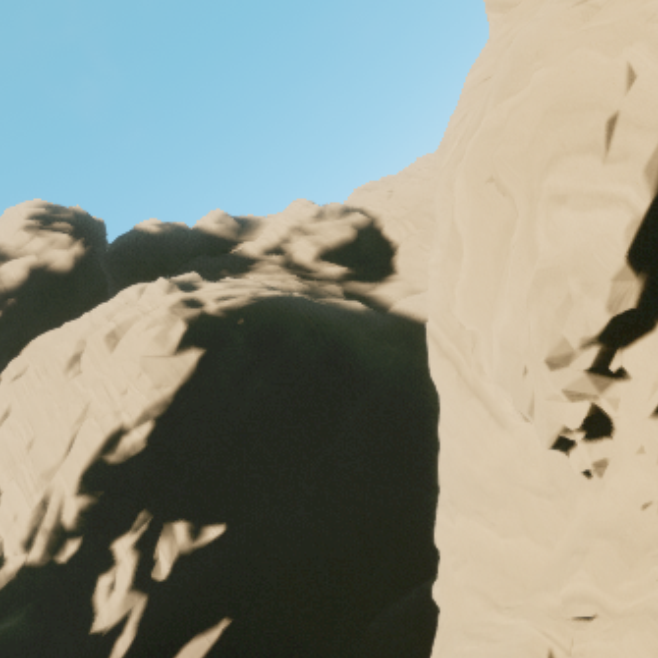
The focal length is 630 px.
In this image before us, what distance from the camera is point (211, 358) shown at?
5322 cm

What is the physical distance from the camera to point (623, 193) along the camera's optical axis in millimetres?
15132

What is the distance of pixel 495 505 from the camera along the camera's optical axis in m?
24.9

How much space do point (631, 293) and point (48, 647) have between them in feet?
153

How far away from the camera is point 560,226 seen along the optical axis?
54.6 ft

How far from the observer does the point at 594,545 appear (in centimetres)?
2024

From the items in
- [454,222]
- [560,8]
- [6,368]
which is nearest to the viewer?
[560,8]

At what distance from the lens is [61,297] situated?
7044 cm

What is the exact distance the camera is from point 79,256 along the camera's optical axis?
242 feet

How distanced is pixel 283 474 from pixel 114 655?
1703 centimetres

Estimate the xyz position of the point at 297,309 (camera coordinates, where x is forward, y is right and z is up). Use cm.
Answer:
(6192, -320, 221)

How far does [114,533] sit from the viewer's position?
47.5 m

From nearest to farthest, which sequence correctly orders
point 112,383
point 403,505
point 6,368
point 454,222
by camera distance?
point 454,222 → point 112,383 → point 403,505 → point 6,368

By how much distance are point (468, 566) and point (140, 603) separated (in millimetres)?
28867

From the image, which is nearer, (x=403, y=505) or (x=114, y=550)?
(x=114, y=550)

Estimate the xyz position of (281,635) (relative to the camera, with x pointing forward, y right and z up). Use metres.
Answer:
(48.01, -3.55, -21.91)

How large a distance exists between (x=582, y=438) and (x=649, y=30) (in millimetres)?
11551

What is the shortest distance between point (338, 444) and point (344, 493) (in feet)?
15.6

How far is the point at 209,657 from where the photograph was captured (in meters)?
44.5

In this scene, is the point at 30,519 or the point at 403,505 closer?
the point at 30,519

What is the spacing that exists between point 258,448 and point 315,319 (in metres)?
15.2

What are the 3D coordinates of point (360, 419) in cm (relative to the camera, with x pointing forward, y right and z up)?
(6035, 282, -815)
